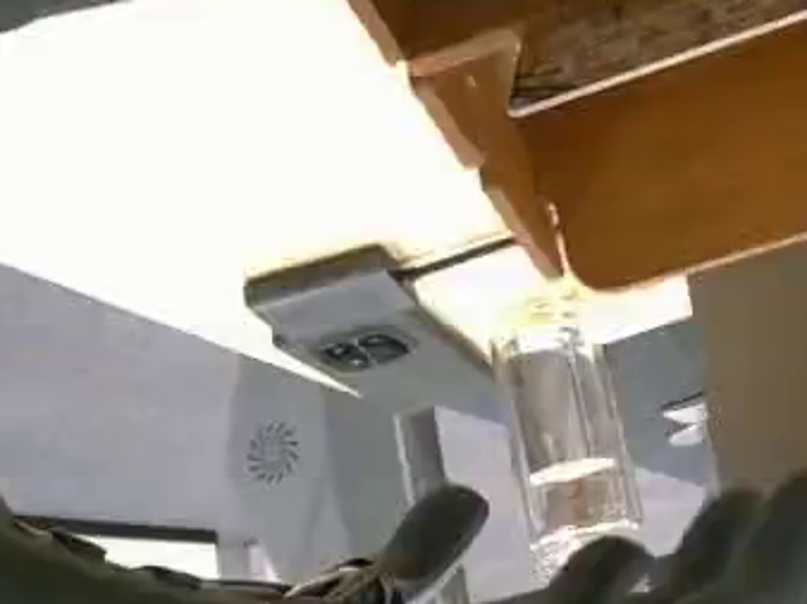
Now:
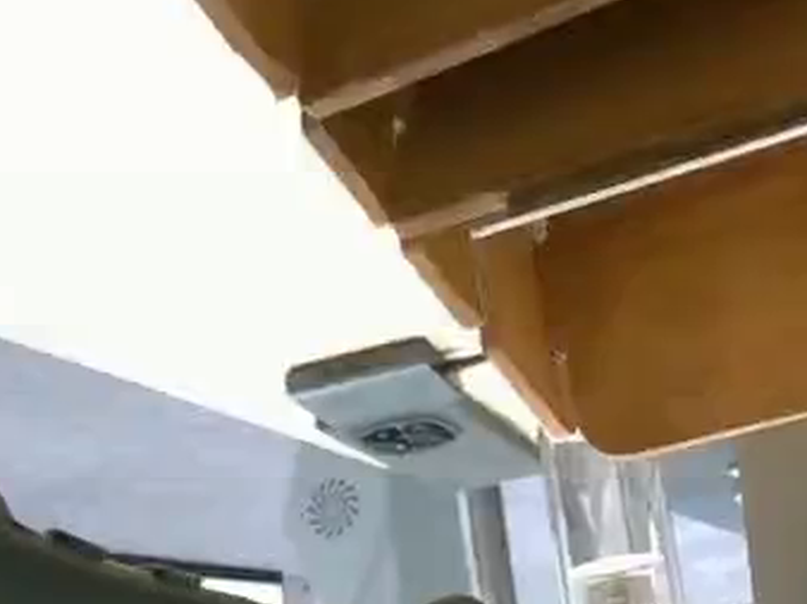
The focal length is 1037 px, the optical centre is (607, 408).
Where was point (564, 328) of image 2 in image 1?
[557, 173]
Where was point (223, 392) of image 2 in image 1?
[180, 307]
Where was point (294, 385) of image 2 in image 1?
[253, 296]
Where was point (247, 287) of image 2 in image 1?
[207, 192]
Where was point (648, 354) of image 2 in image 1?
[634, 197]
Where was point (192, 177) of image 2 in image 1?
[156, 73]
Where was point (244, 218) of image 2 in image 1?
[207, 117]
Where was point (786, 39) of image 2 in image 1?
out of view
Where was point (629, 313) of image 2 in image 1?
[614, 161]
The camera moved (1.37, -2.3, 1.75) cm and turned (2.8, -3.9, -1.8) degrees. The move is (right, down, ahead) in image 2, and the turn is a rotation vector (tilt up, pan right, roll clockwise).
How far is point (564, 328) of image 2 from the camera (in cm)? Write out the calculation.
Match in image 1: (557, 173)
Lens distortion: small
Without the rotation = (557, 173) rotated by (-2.8, 3.9, 1.8) degrees = (634, 226)
Parallax in y = 226 - 328 = -102 px
Pixels from centre = 226 - 408 = -182 px
Depth = (focal length × move down - pixels from centre × move ahead) / parallax = (1037 × (-2.3) - (-182) × 1.75) / (-102) = (-2385.1 - (-318.5)) / (-102) = -2066.6 / (-102) = 20.3 cm
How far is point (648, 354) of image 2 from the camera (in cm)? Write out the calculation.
Match in image 1: (634, 197)
Lens distortion: small
Without the rotation = (634, 197) rotated by (-2.8, 3.9, 1.8) degrees = (710, 251)
Parallax in y = 251 - 354 = -103 px
Pixels from centre = 251 - 408 = -157 px
Depth = (focal length × move down - pixels from centre × move ahead) / parallax = (1037 × (-2.3) - (-157) × 1.75) / (-103) = (-2385.1 - (-274.75)) / (-103) = -2110.35 / (-103) = 20.5 cm
